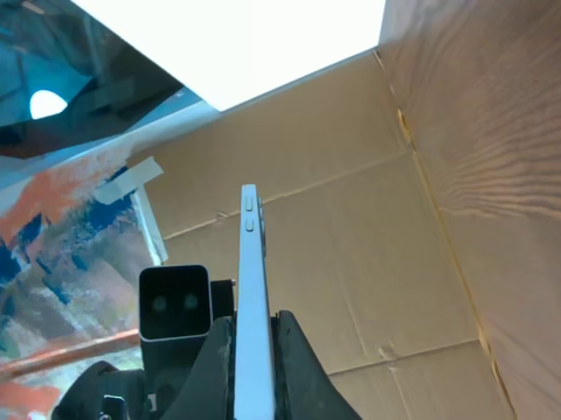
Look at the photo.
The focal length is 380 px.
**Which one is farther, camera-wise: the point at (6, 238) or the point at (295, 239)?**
point at (6, 238)

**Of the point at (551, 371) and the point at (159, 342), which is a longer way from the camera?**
point at (551, 371)

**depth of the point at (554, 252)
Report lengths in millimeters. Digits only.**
361

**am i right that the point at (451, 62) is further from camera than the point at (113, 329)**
no

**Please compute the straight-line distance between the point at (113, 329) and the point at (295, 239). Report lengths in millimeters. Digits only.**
492

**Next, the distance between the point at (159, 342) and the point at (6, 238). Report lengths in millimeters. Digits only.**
960

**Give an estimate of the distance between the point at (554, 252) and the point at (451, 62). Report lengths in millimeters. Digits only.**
217

